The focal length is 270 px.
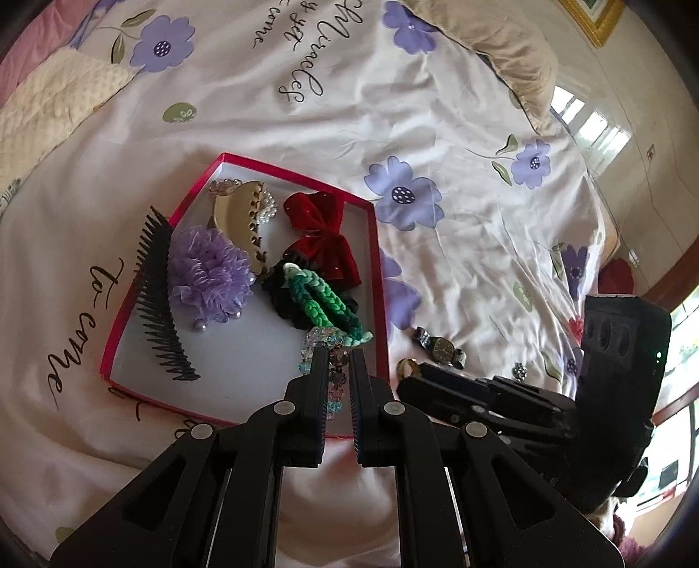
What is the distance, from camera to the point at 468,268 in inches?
15.85

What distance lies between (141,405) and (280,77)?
1.628 feet

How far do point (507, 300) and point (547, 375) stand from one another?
0.150 metres

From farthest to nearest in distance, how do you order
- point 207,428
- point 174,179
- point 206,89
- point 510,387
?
point 206,89 > point 174,179 > point 510,387 > point 207,428

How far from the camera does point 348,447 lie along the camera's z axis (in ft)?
0.584

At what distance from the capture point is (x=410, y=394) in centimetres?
14.2

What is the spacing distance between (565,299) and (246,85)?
0.917 meters

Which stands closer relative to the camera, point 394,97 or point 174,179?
point 174,179

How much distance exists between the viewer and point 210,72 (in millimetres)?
325

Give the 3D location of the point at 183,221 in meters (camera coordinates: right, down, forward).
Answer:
(-0.152, -0.066, 0.230)

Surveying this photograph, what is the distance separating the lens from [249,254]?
222mm

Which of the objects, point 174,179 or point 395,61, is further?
point 395,61

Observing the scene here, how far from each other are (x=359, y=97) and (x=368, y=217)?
10.51 inches

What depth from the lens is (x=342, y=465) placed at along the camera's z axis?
164 millimetres

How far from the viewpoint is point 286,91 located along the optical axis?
36.6 cm

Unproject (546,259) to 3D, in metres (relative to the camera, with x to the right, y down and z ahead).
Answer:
(0.606, -0.083, 0.609)

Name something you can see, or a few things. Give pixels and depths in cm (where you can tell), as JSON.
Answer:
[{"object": "red-rimmed box", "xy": [378, 279], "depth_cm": 27.4}, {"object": "red bow", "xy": [321, 238], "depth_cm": 28.2}, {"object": "wristwatch", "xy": [441, 348], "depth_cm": 28.6}, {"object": "beaded bracelet", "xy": [324, 336]}, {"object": "purple frilly hair tie", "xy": [209, 275]}, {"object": "black comb", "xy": [160, 301], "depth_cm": 17.6}]

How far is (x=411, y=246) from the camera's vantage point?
1.266 feet
